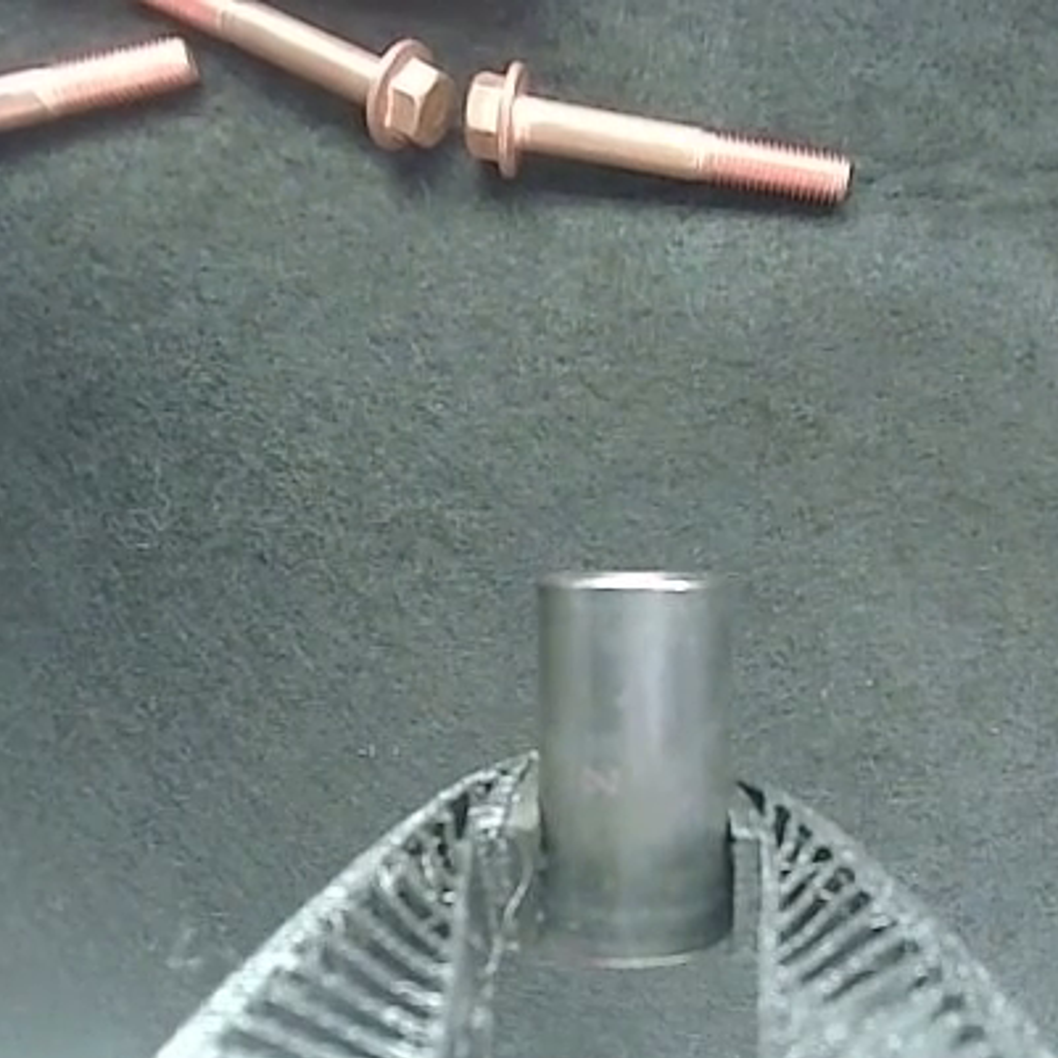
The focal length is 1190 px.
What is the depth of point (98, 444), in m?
0.243
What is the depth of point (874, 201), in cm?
24.0
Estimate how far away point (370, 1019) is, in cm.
9.0
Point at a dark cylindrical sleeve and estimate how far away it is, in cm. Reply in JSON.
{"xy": [631, 689], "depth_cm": 11.2}
